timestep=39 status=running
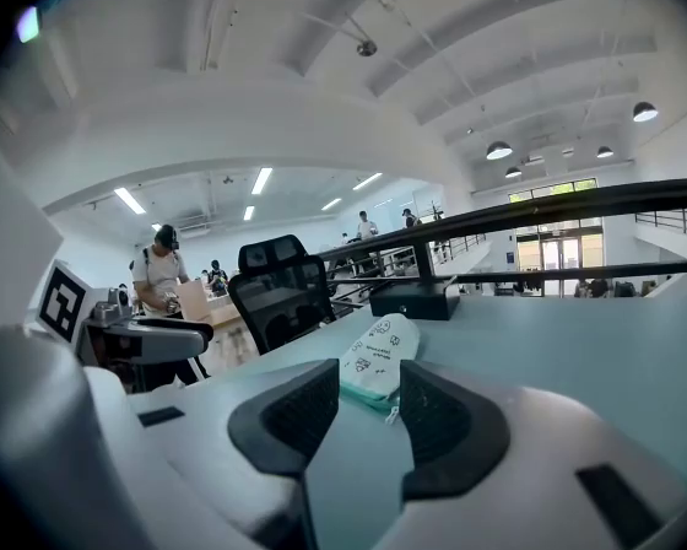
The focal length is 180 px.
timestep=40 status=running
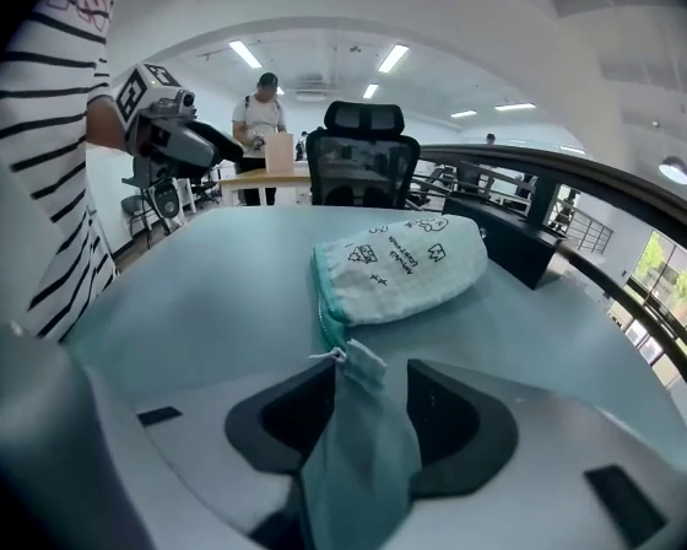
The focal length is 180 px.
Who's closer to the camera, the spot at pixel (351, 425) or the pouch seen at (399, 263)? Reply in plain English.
The spot at pixel (351, 425) is closer.

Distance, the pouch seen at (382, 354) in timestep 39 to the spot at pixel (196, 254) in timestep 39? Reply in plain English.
Around 604cm, point to point.

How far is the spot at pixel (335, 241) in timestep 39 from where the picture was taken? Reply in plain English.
Estimated at 536cm.

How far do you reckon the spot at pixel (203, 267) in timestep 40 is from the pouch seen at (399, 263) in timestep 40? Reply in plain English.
Roughly 25cm in a straight line.

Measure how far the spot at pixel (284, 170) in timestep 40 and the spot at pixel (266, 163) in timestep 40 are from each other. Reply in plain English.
My estimate is 15cm.

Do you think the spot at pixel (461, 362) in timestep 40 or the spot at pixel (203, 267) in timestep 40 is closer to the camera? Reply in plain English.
Going with the spot at pixel (461, 362) in timestep 40.

